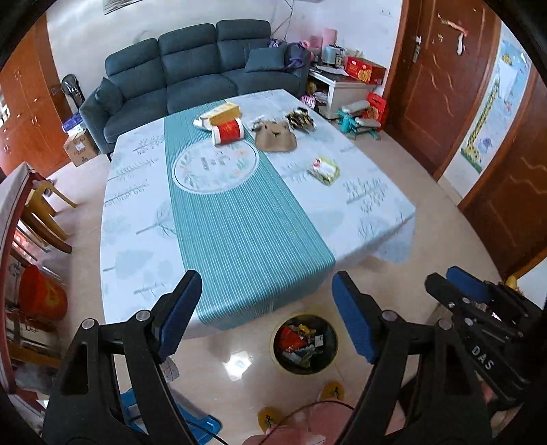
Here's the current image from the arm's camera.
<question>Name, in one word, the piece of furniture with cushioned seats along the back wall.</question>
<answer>Sofa</answer>
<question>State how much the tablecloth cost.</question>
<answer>Can't tell from the photo.</answer>
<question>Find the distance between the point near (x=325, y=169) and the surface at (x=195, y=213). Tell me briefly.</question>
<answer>roughly 11 inches</answer>
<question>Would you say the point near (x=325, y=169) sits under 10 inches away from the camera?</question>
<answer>No.</answer>
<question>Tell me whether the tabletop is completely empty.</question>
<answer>No, there are several items on the tabletop.</answer>
